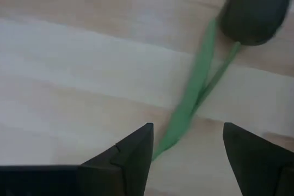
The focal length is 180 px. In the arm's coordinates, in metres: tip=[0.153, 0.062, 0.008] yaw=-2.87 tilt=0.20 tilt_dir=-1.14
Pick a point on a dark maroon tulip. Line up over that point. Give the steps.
Dark maroon tulip: pixel (253, 19)
Spot straight below the gripper: (187, 117)
Error right in the image ≈ 0.038 m
Error up in the image ≈ 0.066 m
Image right, in the arm's axes = (cos(yaw), sin(yaw)) = (cos(-2.87), sin(-2.87)) = (-0.963, -0.268)
Image up, in the arm's axes = (-sin(yaw), cos(yaw)) = (0.268, -0.963)
Move = error right · image right + error up · image up = 0.038 · (-0.963, -0.268) + 0.066 · (0.268, -0.963) = (-0.019, -0.074) m
Target = tip + move = (0.153, 0.062) + (-0.019, -0.074) = (0.134, -0.012) m
Distance to move = √((-0.019)² + (-0.074)²) = 0.076 m
Already lined up (within 0.02 m)? 0.076 ≥ 0.02, so no
